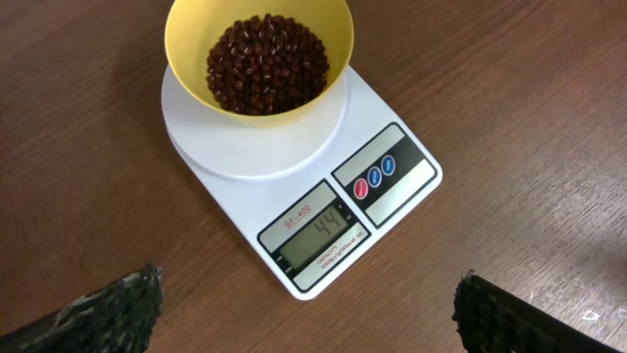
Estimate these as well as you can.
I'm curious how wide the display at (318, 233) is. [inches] Close to 0.7 inches.
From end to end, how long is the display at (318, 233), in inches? Around 2.0 inches, longest side.
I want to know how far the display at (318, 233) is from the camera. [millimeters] The camera is 238 millimeters from the display at (318, 233).
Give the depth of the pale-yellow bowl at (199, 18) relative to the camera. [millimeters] I'd say 220 millimeters.
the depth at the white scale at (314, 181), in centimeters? 24.3 centimeters.
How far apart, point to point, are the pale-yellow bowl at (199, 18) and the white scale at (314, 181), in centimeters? Estimated: 14.1 centimeters.
